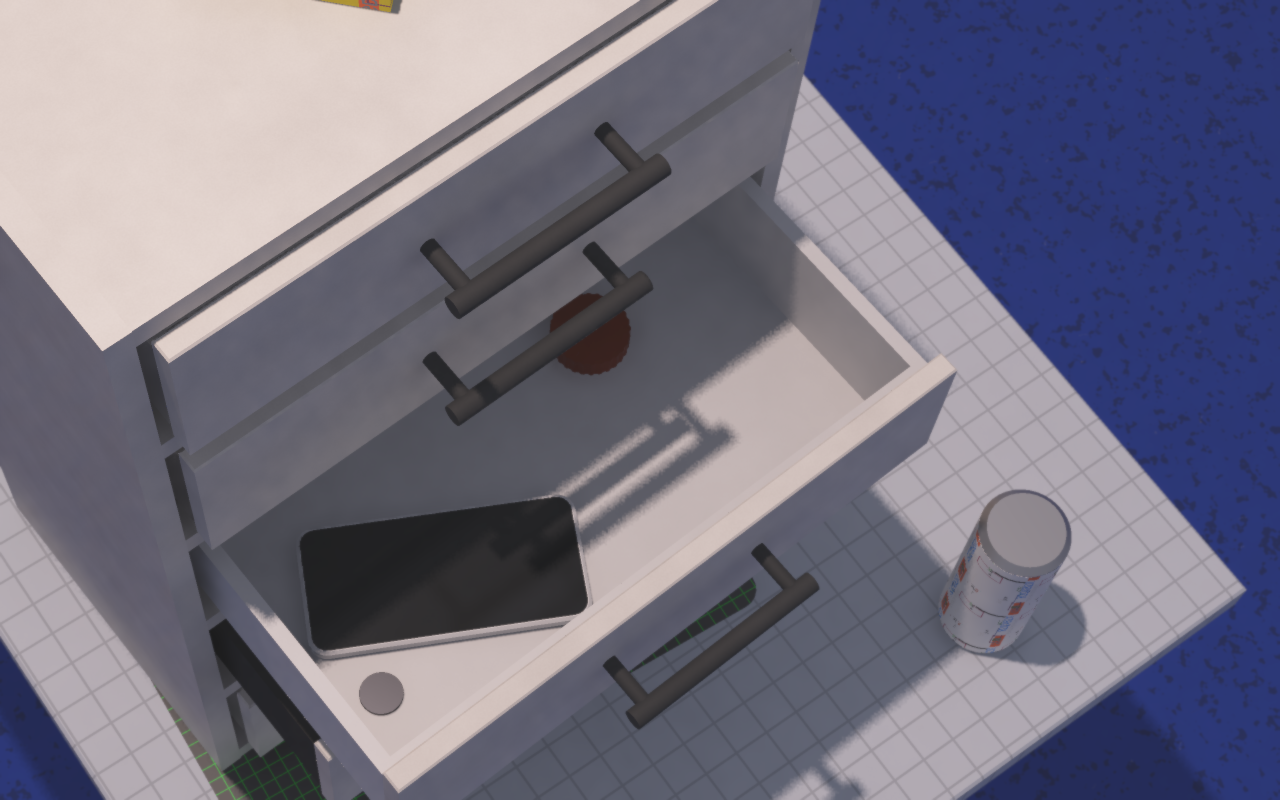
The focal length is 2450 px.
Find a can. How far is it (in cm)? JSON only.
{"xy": [1004, 570], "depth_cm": 136.4}
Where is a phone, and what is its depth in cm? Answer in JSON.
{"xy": [442, 576], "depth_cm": 122.6}
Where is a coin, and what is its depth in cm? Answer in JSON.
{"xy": [381, 693], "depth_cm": 120.4}
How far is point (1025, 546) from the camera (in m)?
1.367
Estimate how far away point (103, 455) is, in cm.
108.0
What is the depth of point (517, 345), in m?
1.294
